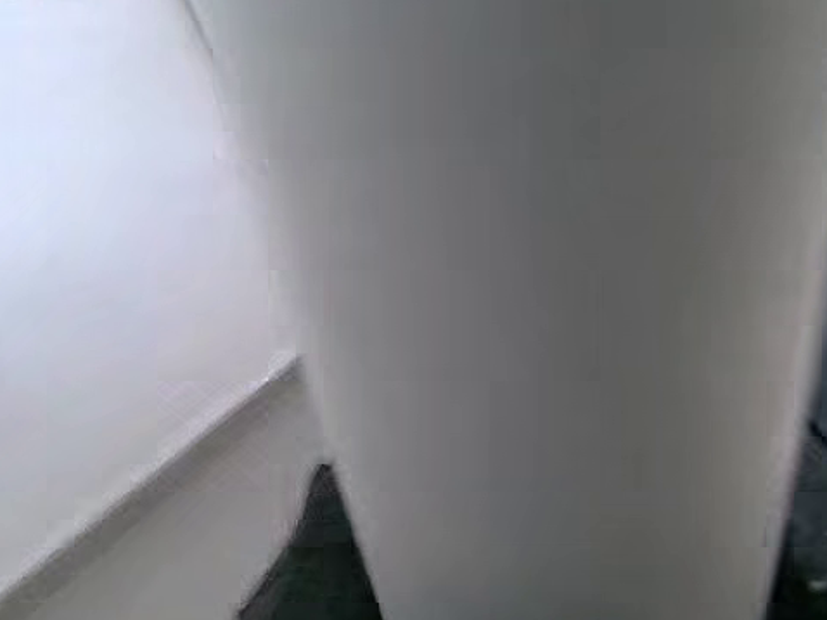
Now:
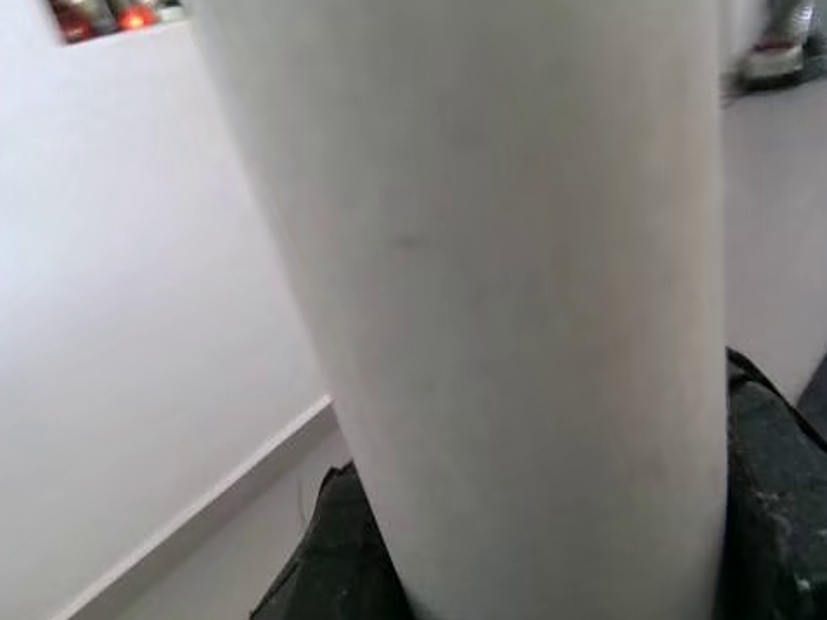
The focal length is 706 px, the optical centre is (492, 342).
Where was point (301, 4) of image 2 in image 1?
out of view
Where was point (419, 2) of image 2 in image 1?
out of view
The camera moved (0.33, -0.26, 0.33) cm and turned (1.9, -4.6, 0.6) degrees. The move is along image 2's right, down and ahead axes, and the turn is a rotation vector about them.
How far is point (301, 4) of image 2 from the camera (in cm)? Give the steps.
Match in image 1: out of view, so can't triangulate
Estimated depth ~ 5.0 cm
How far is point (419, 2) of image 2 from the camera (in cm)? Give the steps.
Match in image 1: out of view, so can't triangulate
Estimated depth ~ 4.7 cm
